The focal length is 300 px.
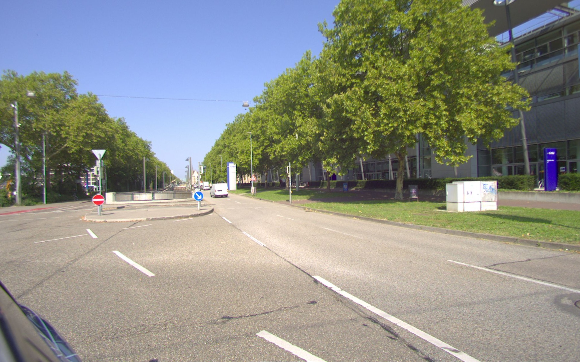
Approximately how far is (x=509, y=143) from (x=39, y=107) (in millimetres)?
57193

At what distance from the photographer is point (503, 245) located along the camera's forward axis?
8.09 m

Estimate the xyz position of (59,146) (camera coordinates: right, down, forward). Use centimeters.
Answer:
(-3153, -457, 4199)

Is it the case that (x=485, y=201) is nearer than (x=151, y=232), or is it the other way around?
(x=151, y=232)

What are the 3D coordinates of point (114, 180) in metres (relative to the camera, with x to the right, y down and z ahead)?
(-43.33, 0.21, 76.46)

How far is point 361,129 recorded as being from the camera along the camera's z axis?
58.5ft

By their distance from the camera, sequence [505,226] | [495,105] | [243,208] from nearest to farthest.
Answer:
[505,226] < [495,105] < [243,208]

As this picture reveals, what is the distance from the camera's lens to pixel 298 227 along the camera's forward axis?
39.6 feet

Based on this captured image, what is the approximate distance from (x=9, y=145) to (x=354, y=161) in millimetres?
43987

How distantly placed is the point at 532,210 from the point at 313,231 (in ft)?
42.2

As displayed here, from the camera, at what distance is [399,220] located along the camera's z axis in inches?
505

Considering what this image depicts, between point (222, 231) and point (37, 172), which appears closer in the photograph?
point (222, 231)

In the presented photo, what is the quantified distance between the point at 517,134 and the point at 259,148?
108 ft

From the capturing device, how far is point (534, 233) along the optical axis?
8.83m

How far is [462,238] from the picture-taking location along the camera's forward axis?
9238 mm

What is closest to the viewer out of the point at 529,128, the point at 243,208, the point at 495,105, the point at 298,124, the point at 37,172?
the point at 495,105

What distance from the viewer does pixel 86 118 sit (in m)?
37.4

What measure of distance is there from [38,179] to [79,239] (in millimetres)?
37741

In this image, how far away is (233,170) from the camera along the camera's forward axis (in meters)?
65.3

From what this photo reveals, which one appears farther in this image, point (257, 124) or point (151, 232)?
point (257, 124)

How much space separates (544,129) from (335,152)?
25.4 metres

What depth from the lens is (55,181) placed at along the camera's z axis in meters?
47.4

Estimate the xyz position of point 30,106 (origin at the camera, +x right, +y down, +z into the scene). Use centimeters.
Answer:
(-3066, -863, 3619)
